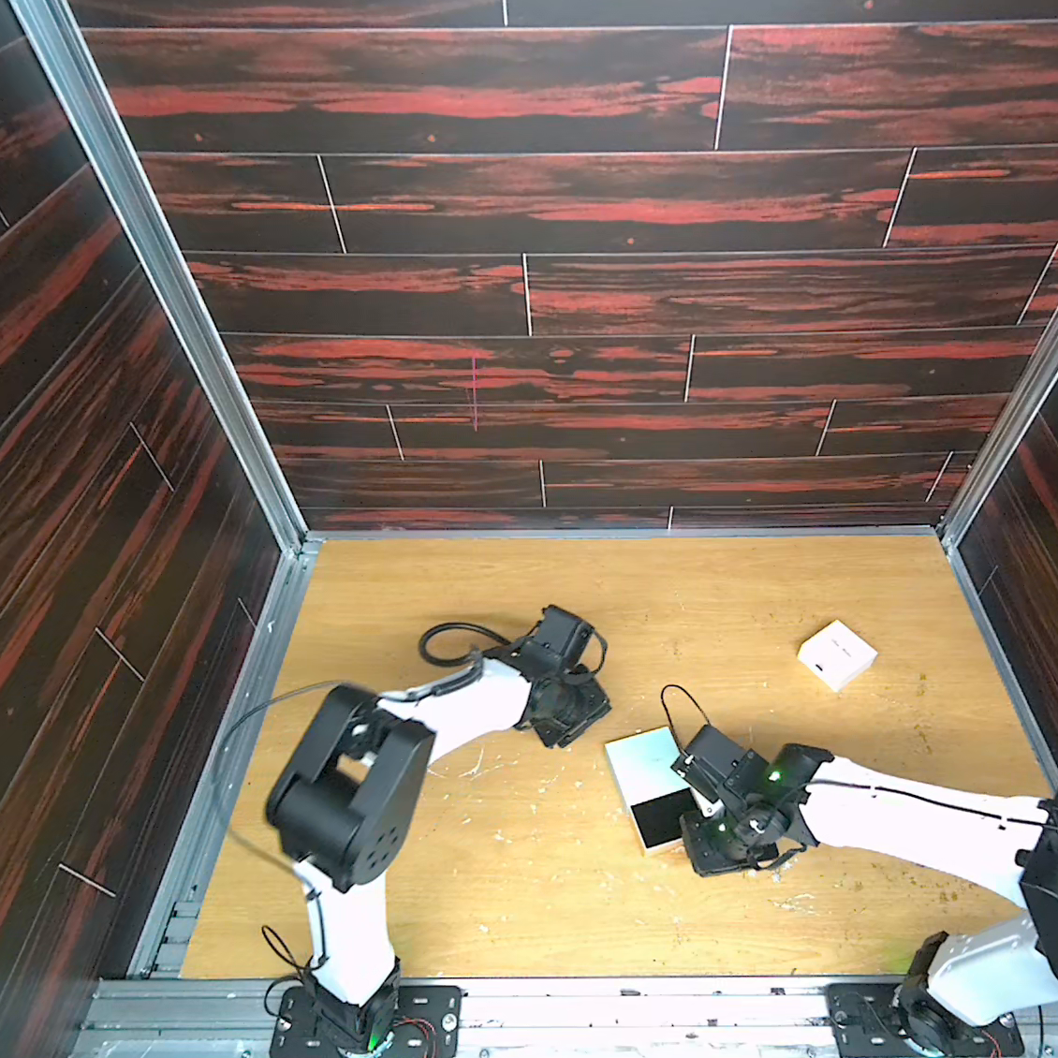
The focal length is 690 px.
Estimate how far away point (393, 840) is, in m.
0.52
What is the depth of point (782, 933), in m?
0.82
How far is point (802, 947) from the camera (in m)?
0.81
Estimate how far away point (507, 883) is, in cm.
85.7
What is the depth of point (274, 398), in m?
1.04
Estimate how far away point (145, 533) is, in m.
0.86
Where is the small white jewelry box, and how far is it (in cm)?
(836, 656), 103.0 cm
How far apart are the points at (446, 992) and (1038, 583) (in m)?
0.98
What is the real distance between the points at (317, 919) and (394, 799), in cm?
17.0
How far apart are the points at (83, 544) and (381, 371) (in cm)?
43.8
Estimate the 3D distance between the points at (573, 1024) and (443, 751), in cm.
40.9
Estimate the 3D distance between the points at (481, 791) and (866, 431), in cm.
80.2
